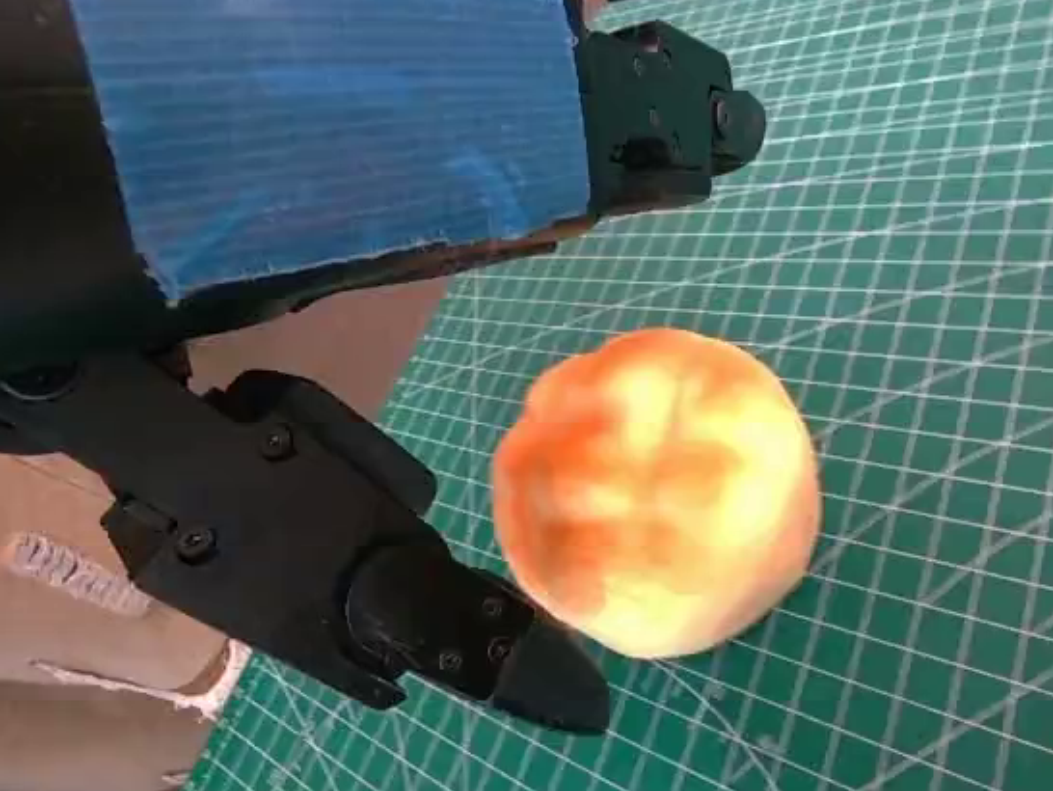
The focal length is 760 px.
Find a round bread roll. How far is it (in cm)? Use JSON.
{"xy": [658, 475], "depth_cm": 15.4}
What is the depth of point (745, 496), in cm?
15.1
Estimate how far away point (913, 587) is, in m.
0.16
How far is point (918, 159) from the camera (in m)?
0.22
